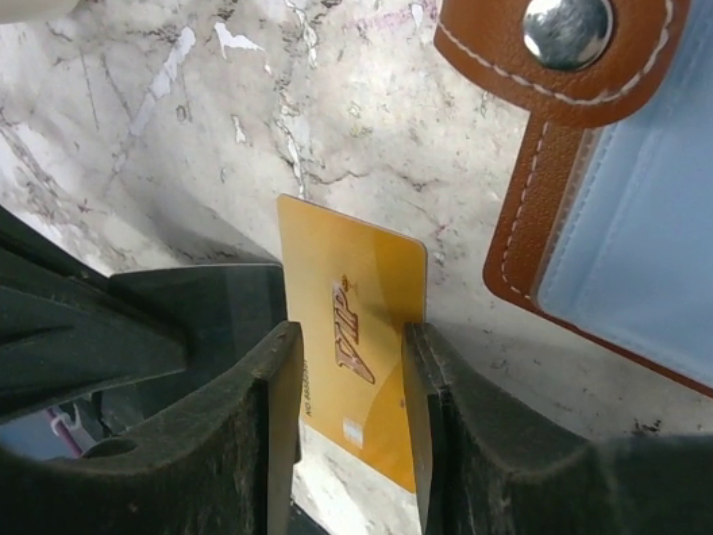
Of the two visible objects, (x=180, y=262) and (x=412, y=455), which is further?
(x=180, y=262)

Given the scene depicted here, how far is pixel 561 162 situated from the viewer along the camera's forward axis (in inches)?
3.38

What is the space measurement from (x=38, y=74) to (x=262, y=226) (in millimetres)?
153

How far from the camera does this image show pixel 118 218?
260mm

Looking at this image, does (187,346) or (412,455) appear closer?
(412,455)

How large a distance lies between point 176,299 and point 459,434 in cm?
13.2

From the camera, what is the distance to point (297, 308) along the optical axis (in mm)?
188

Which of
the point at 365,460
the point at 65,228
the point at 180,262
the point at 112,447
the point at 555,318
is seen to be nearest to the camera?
the point at 112,447

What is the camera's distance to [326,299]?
175 mm

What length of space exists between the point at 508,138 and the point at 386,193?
0.037m

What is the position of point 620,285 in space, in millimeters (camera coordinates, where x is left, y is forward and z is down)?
(-40, 86, 3)

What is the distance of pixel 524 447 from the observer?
0.071 meters

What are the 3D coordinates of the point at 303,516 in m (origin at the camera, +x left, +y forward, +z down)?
(0.022, 0.241, 0.102)

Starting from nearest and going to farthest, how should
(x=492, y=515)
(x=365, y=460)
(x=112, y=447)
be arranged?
(x=492, y=515)
(x=112, y=447)
(x=365, y=460)

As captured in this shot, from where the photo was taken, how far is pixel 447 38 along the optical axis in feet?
0.247

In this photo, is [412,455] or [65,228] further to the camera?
[65,228]

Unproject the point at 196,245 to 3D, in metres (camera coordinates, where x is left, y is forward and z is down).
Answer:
(0.059, 0.219, -0.008)

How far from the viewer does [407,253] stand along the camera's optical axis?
0.475ft

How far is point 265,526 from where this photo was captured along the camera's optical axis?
0.101 meters

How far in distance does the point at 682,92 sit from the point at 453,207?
0.063 meters

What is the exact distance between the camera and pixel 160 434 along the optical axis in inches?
3.14

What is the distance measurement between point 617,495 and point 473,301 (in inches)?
4.05

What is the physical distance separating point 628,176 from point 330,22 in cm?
8.3
